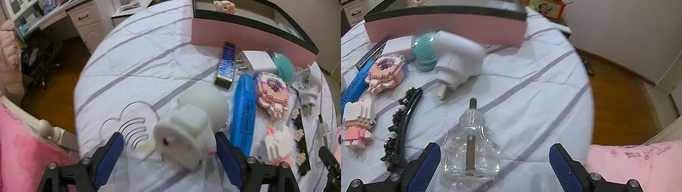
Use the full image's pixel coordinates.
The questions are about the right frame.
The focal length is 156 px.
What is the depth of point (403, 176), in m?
0.068
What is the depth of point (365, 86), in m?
0.152
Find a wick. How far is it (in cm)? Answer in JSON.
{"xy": [471, 146], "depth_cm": 12.2}
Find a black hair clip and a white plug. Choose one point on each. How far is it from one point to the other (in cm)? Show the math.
Black hair clip: at (402, 125), depth ≈ 12.9 cm
White plug: at (457, 60), depth ≈ 14.7 cm
Offset across the image ≈ 8.1 cm
Depth offset = 14.7 - 12.9 = 1.8 cm
Total distance = √(offset across the image² + depth offset²) = √(8.1² + 1.8²) = 8.3 cm
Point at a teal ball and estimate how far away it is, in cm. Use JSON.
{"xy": [425, 54], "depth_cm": 17.3}
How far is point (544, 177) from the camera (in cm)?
12.5
